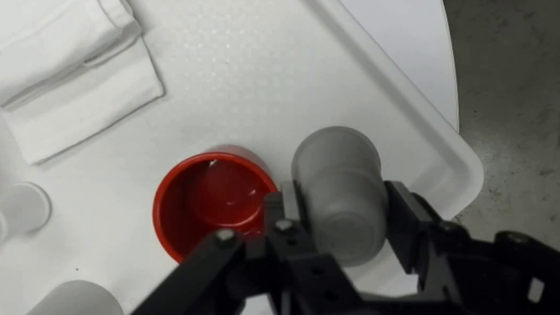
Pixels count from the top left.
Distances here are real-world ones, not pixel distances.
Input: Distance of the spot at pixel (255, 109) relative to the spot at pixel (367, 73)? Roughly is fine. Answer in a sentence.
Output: The spot at pixel (255, 109) lies at a distance from the spot at pixel (367, 73) of about 99 millimeters.
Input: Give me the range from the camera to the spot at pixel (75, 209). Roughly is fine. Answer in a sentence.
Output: Seen from the camera, the spot at pixel (75, 209) lies at a depth of 350 millimeters.
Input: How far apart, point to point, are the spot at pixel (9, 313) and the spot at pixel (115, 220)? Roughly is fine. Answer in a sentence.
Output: distance from the spot at pixel (9, 313) to the spot at pixel (115, 220) is roughly 148 millimeters
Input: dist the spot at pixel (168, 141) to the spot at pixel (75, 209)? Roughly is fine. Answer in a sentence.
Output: Measured in 3D, the distance from the spot at pixel (168, 141) to the spot at pixel (75, 209) is 109 millimeters.
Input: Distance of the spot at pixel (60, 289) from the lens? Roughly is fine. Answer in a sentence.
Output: The spot at pixel (60, 289) lies at roughly 348 millimeters from the camera.
